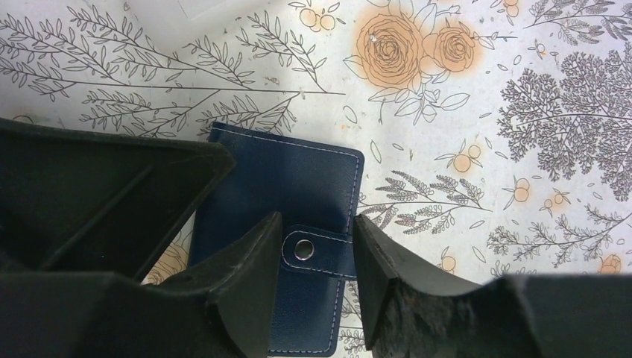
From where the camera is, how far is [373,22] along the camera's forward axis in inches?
6.89

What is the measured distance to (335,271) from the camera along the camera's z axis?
0.160 m

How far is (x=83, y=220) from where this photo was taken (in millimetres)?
100

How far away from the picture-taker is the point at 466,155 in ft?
0.627

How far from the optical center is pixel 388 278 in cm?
7.7

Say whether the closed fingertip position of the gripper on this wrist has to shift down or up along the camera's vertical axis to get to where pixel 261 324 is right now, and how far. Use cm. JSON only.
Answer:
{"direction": "down", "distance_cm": 2.6}

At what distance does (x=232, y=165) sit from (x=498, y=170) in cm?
15.8

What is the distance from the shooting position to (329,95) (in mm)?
170

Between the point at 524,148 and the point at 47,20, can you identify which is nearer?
the point at 47,20

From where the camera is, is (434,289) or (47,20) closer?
(434,289)

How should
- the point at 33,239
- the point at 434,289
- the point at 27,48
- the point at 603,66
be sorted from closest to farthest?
the point at 434,289 < the point at 33,239 < the point at 27,48 < the point at 603,66

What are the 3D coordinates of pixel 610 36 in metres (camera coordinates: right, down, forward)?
(0.196, -0.099, 0.215)

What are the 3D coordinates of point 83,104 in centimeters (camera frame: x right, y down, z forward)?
(-10.6, -3.5, 14.4)

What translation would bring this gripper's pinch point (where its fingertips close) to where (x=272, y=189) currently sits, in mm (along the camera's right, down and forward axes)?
(-22, -15, 7)

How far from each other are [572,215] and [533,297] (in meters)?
0.232

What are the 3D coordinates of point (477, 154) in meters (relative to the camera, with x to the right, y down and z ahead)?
(0.095, -0.017, 0.193)

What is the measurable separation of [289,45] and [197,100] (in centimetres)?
5.4

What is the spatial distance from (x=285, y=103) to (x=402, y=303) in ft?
0.408

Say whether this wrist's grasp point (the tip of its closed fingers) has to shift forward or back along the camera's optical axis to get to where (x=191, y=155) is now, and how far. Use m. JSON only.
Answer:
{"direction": "back", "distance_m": 0.020}

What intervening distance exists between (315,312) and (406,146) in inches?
4.02

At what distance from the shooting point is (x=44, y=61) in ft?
0.458

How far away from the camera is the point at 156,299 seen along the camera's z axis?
0.139 ft

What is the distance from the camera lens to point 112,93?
146 millimetres

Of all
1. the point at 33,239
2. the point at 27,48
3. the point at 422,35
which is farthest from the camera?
the point at 422,35

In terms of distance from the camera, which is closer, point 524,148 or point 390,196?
point 390,196

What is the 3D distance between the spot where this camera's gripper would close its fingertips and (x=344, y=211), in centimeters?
2.1

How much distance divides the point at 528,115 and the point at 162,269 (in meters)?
0.228
